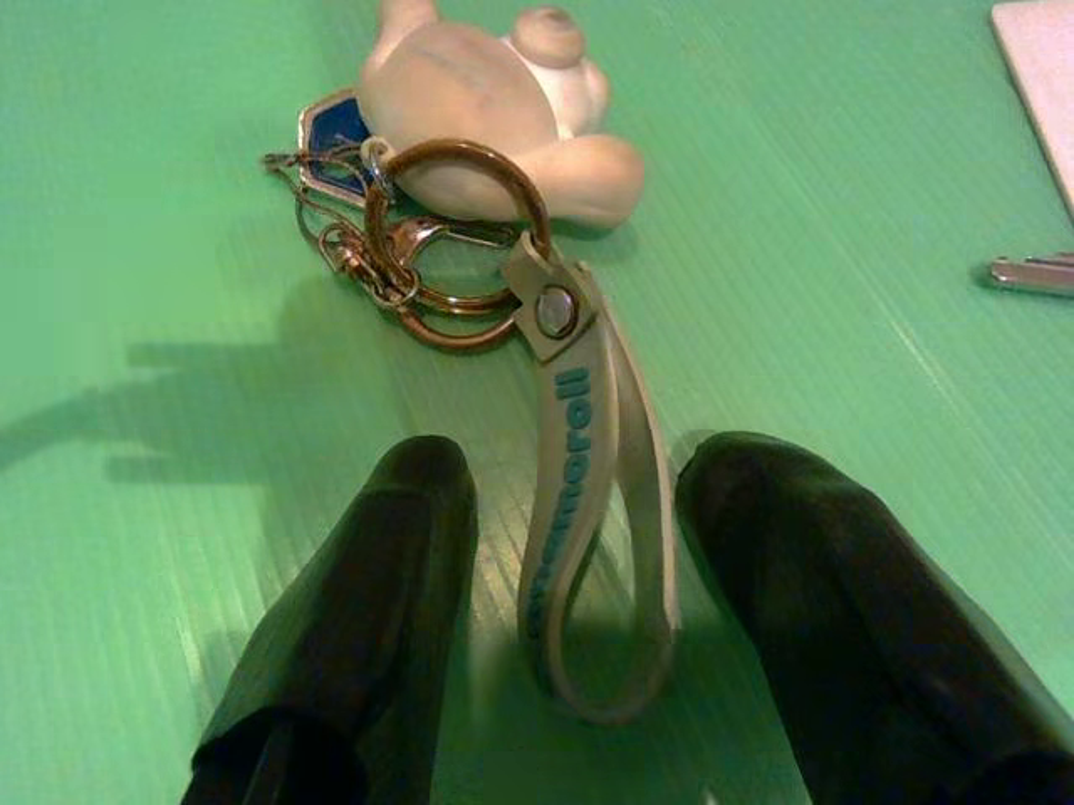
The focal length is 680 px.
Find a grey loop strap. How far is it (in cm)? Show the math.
Pixel: (598, 420)
Endpoints: (583, 266), (602, 722)
Span in the image = √((602 - 583)² + (722 - 266)²) = 456 px
True span ≈ 6.4 cm
Depth = focal length × true span / span in the image = 680 × 6.4 / 456 = 9.5 cm
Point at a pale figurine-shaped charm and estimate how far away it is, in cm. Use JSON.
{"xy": [524, 93], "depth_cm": 11.5}
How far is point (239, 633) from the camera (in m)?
0.10
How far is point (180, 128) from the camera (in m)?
0.13
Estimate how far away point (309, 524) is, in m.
0.10
